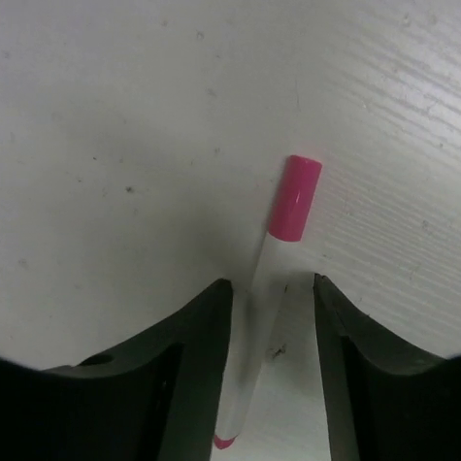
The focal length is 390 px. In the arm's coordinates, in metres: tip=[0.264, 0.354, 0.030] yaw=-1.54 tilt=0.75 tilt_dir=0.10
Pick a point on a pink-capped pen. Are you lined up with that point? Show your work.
Pink-capped pen: pixel (277, 252)
Where the gripper would land if lowered vertically: (273, 283)
Offset right in the image ≈ 0.001 m
Offset up in the image ≈ 0.013 m
Image right, in the arm's axes = (cos(yaw), sin(yaw)) = (cos(-1.54), sin(-1.54)) = (0.031, -1.000)
Image up, in the arm's axes = (-sin(yaw), cos(yaw)) = (1.000, 0.031)
Move = offset right * image right + offset up * image up = 0.001 * (0.031, -1.000) + 0.013 * (1.000, 0.031) = (0.013, -0.001) m
Goal = tip + move = (0.264, 0.354) + (0.013, -0.001) = (0.277, 0.353) m
Length of the move = sqrt(0.013^2 + (-0.001)^2) = 0.013 m
Lined up (within 0.02 m)? 0.013 < 0.02, so yes
